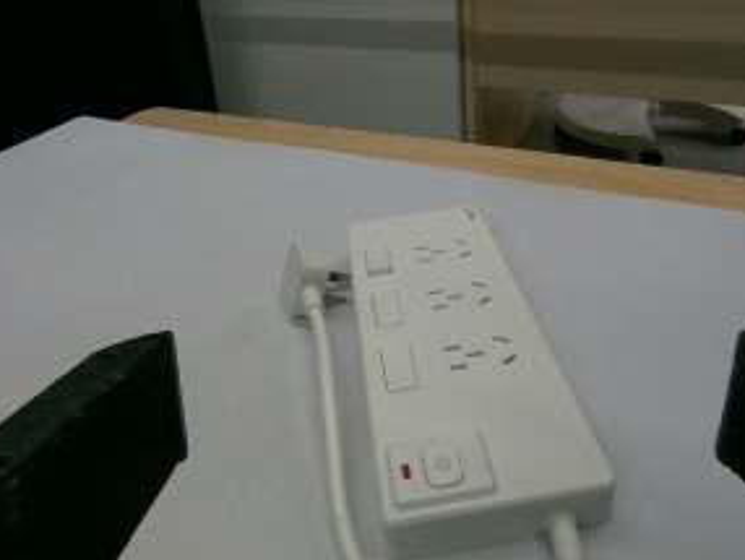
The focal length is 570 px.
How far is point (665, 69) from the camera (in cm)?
131.6
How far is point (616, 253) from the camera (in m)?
0.352
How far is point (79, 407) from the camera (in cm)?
6.9
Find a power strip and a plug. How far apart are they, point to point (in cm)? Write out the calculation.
Power strip: pixel (488, 451), depth ≈ 21.7 cm
Plug: pixel (308, 272), depth ≈ 31.1 cm
Offset in the image plane ≈ 11.2 cm
Depth offset = 31.1 - 21.7 = 9.4 cm
Distance = √(offset in the image plane² + depth offset²) = √(11.2² + 9.4²) = 14.6 cm
